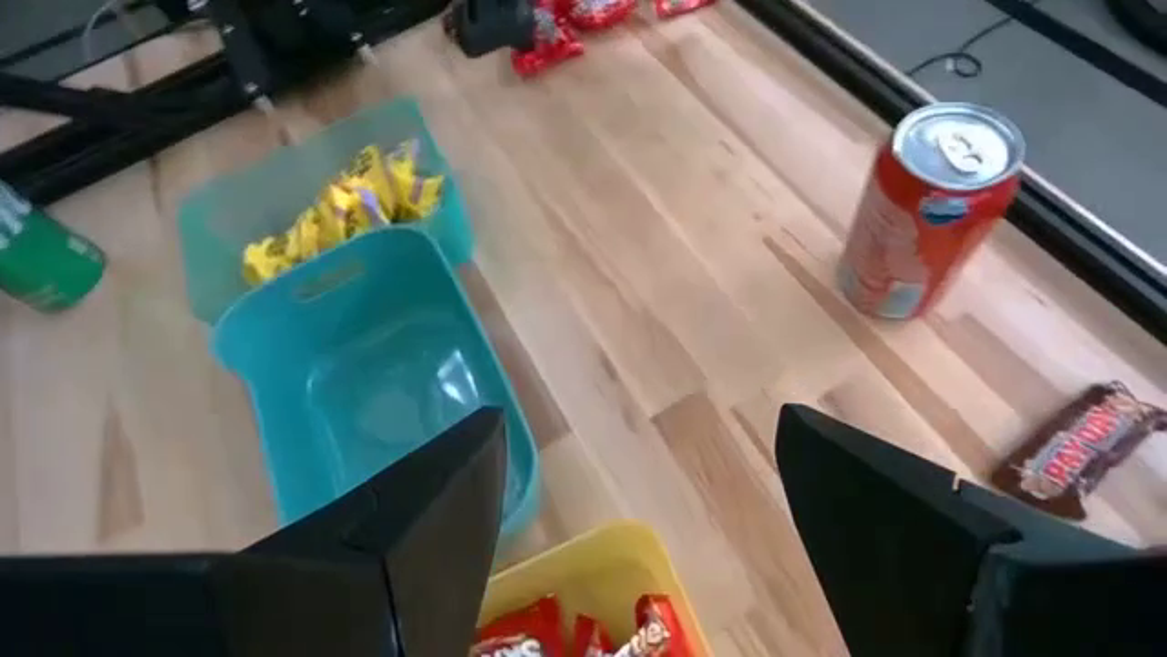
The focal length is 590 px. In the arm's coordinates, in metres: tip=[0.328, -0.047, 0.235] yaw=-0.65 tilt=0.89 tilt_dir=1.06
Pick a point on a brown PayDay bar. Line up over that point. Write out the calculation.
Brown PayDay bar: pixel (1091, 435)
Going straight down, the gripper lands at: (691, 584)
Offset right in the picture ~ 0.214 m
Offset up in the picture ~ 0.066 m
Picture right, in the arm's axes = (cos(yaw), sin(yaw)) = (cos(-0.65), sin(-0.65)) = (0.796, -0.605)
Picture up, in the arm's axes = (-sin(yaw), cos(yaw)) = (0.605, 0.796)
Move = offset right * picture right + offset up * picture up = 0.214 * (0.796, -0.605) + 0.066 * (0.605, 0.796) = (0.210, -0.077) m
Target = tip + move = (0.328, -0.047) + (0.210, -0.077) = (0.538, -0.124) m
Length of the move = sqrt(0.210**2 + (-0.077)**2) = 0.224 m
Lined up to begin with (within 0.02 m)? 0.224 >= 0.02, so no
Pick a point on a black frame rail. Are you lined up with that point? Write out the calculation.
Black frame rail: pixel (1096, 256)
Going straight down, the gripper lands at: (691, 584)
Offset right in the picture ~ 0.260 m
Offset up in the picture ~ 0.177 m
Picture right, in the arm's axes = (cos(yaw), sin(yaw)) = (cos(-0.65), sin(-0.65)) = (0.796, -0.605)
Picture up, in the arm's axes = (-sin(yaw), cos(yaw)) = (0.605, 0.796)
Move = offset right * picture right + offset up * picture up = 0.260 * (0.796, -0.605) + 0.177 * (0.605, 0.796) = (0.314, -0.016) m
Target = tip + move = (0.328, -0.047) + (0.314, -0.016) = (0.642, -0.063) m
Length of the move = sqrt(0.314**2 + (-0.016)**2) = 0.314 m
Lined up (within 0.02 m)? 0.314 >= 0.02, so no
